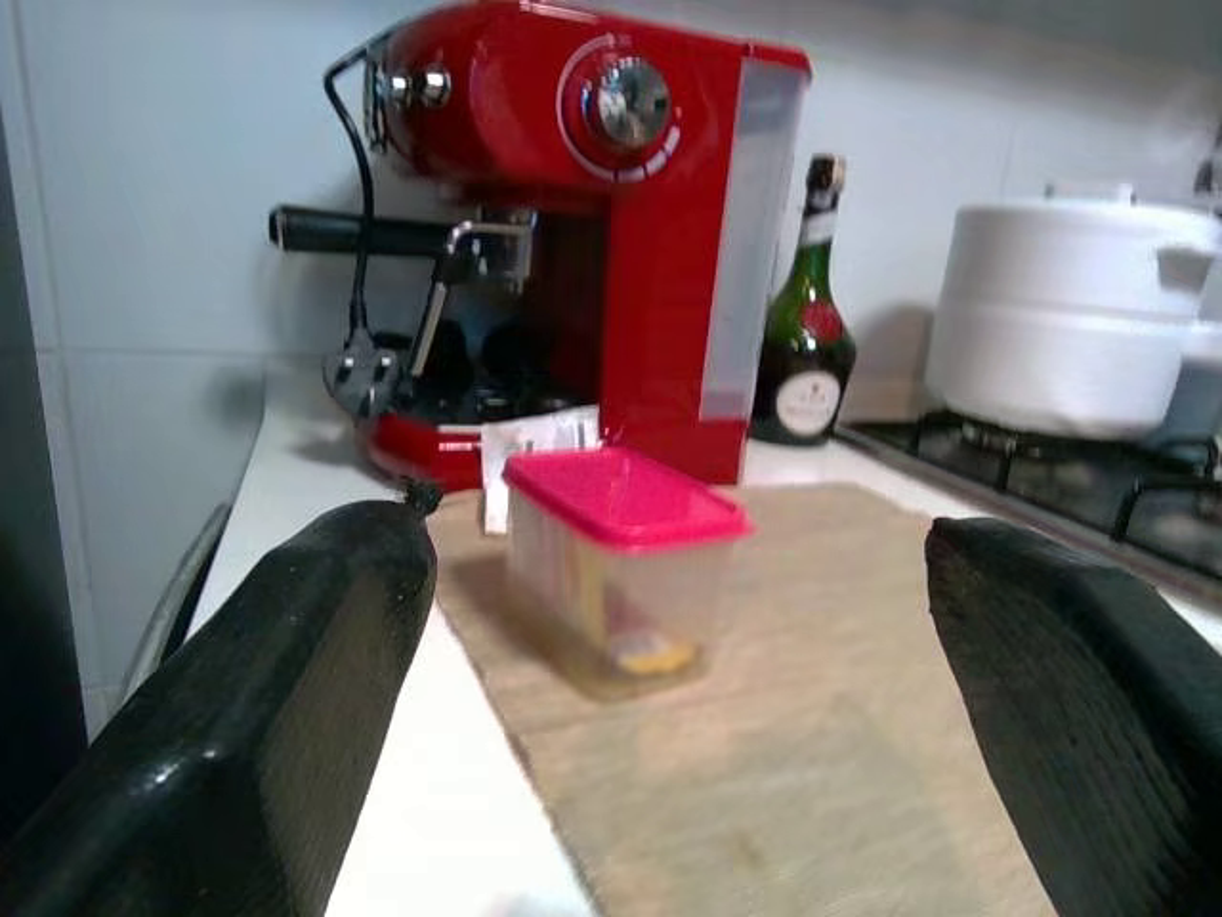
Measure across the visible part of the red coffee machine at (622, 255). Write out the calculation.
Actual span ≈ 26.9 cm
Edges: (347, 233), (772, 267)
Apparent span = √((772 − 347)² + (267 − 233)²) = 426 px
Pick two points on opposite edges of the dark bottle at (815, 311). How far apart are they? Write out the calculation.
Actual span ≈ 23.6 cm
Edges: (793, 443), (841, 159)
Apparent span = √((841 − 793)² + (443 − 159)²) = 288 px
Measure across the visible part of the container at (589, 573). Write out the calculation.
Actual span ≈ 8.4 cm
Edges: (510, 577), (726, 568)
Apparent span = √((726 − 510)² + (577 − 568)²) = 216 px
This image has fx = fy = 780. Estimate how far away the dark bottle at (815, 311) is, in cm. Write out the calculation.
Distance from the camera = focal length × actual span / apparent span = 780 × 23.6 / 288 = 63.9 cm
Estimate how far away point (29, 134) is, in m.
0.514
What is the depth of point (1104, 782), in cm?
6.6
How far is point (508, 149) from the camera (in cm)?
41.3
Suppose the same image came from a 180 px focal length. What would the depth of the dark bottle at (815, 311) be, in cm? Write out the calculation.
Distance from the camera = focal length × actual span / apparent span = 180 × 23.6 / 288 = 14.8 cm
